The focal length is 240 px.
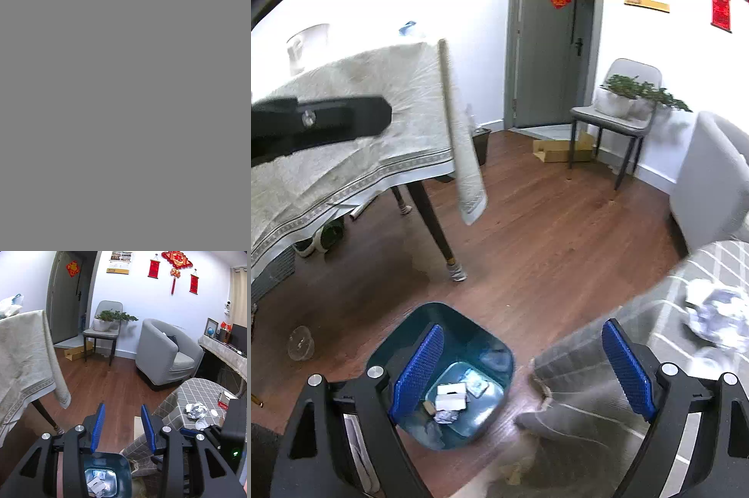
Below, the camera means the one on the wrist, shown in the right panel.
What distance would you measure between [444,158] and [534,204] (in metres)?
0.77

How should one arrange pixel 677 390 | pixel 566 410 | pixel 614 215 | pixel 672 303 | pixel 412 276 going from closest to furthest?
pixel 677 390, pixel 672 303, pixel 566 410, pixel 412 276, pixel 614 215

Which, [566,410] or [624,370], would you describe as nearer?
[624,370]

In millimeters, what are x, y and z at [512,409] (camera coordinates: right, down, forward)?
(22, 414, 505)

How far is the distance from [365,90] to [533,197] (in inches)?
39.41

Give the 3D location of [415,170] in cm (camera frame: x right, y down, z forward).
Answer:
(-16.8, -15.3, 42.3)

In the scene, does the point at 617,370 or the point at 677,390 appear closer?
the point at 677,390

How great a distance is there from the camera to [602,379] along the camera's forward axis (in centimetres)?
18.3

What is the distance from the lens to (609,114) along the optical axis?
3.394ft

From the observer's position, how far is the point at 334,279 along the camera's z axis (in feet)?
2.73

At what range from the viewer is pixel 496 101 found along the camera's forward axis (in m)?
1.88

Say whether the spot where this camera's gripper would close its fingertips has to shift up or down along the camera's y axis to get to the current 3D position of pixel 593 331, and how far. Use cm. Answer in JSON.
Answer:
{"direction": "down", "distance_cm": 5.5}

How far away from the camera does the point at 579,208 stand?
1.12 meters

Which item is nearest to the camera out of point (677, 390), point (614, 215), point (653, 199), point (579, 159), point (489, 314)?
point (677, 390)

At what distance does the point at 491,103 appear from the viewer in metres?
1.85

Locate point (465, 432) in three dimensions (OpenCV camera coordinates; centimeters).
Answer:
(-9.8, 45.3, 45.2)

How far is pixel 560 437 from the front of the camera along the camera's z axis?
6.81 inches

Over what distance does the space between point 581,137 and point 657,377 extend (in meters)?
1.81

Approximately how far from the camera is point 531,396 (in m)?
0.53

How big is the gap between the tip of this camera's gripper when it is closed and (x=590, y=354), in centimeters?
16.9

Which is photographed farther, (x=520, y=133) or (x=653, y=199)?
(x=520, y=133)

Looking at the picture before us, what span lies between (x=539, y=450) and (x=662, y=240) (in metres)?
1.04

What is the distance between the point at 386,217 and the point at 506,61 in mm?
1723

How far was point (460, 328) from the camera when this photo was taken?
0.47 metres

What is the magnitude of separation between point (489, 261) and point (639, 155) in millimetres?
1288

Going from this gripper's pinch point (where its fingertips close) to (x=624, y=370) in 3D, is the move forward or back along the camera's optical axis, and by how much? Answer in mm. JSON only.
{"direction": "back", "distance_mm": 50}

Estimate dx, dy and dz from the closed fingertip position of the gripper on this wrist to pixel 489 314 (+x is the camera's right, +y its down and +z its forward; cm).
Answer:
(-4.9, 16.3, 59.7)
